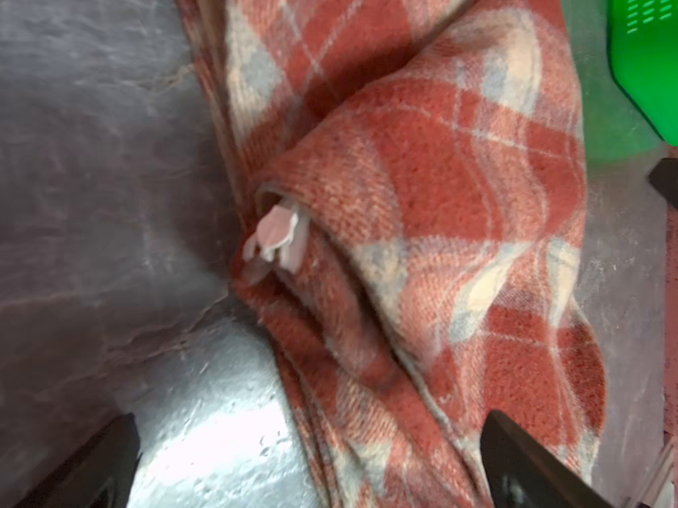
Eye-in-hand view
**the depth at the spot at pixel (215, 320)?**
11.1 cm

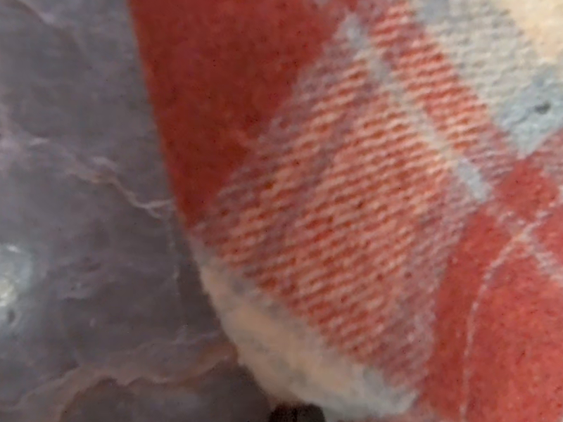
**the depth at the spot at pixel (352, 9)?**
6.7 cm

